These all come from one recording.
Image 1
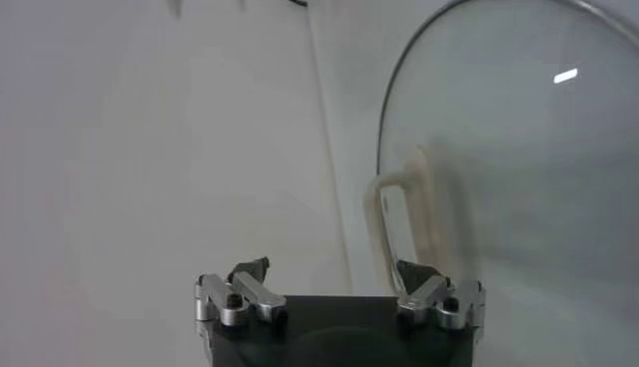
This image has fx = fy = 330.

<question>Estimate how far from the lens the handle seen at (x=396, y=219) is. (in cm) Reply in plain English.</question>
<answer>The depth at the handle seen at (x=396, y=219) is 34.9 centimeters.</answer>
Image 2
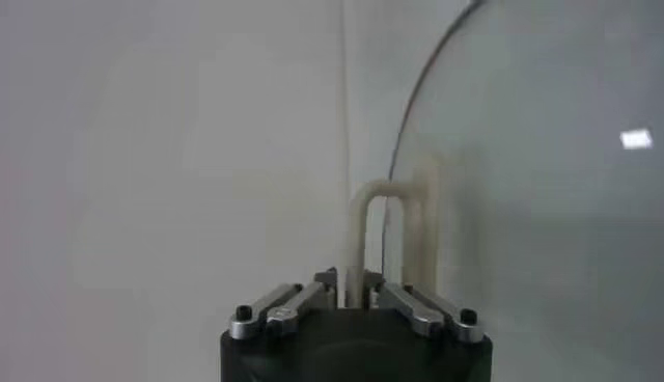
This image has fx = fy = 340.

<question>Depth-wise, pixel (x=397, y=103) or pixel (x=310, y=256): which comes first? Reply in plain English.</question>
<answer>In the depth comparison of pixel (x=397, y=103) and pixel (x=310, y=256), the closer one is pixel (x=397, y=103).</answer>
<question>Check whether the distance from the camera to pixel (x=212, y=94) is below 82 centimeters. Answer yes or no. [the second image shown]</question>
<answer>Yes.</answer>
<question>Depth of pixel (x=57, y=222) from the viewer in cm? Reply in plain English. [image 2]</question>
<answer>Along the camera's viewing axis, pixel (x=57, y=222) is 48.3 centimeters out.</answer>
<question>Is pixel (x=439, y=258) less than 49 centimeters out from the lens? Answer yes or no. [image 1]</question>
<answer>Yes.</answer>
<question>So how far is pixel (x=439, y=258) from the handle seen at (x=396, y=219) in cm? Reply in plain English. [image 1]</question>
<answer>The straight-line distance between pixel (x=439, y=258) and the handle seen at (x=396, y=219) is 7.9 centimeters.</answer>
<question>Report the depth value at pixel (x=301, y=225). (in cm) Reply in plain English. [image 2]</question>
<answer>Pixel (x=301, y=225) sits 54.1 centimeters from the camera.</answer>
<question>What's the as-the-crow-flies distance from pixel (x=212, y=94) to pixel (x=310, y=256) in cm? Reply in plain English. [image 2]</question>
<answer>From pixel (x=212, y=94) to pixel (x=310, y=256) it is 29.1 centimeters.</answer>
